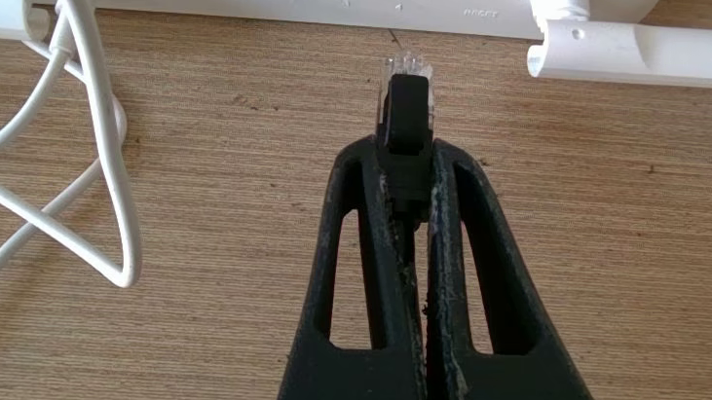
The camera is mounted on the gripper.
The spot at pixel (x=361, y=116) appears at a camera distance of 16.3 cm.
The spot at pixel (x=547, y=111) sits 16.7 cm from the camera.
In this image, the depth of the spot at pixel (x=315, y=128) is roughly 16.1 cm.
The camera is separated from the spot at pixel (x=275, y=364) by 13.9 cm.
